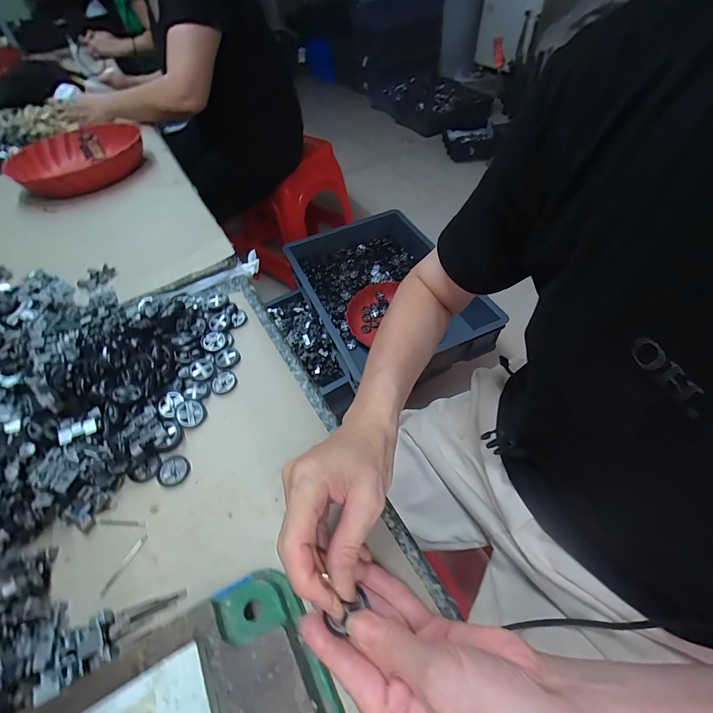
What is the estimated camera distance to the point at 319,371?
0.984 m

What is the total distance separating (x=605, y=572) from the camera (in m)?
0.310

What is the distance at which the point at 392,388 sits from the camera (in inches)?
11.62

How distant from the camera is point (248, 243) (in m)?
1.462

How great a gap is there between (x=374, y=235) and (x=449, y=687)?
1.183m

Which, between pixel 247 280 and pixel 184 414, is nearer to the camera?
pixel 184 414

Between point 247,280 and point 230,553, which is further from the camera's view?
point 247,280

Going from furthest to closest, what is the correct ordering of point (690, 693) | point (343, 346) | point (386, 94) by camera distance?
point (386, 94), point (343, 346), point (690, 693)

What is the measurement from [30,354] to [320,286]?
79.4 cm

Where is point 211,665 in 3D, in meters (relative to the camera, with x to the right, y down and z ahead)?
(-0.082, 0.175, 0.205)

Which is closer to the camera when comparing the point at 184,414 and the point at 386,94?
the point at 184,414

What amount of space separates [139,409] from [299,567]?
246 mm

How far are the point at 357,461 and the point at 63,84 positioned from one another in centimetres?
144.1

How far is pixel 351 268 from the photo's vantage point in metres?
1.150

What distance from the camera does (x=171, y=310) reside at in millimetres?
419

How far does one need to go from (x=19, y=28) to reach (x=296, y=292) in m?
1.917

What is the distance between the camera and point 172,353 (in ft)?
1.285

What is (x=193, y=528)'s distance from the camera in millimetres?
292

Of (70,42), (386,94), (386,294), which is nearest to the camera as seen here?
(386,294)

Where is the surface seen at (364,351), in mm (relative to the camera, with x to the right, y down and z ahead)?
(23, -14, 1008)

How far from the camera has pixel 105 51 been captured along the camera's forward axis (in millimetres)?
1316

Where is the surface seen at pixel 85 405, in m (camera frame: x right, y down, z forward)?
(-0.260, 0.047, 0.348)

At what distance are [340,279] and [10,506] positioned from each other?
36.89 inches
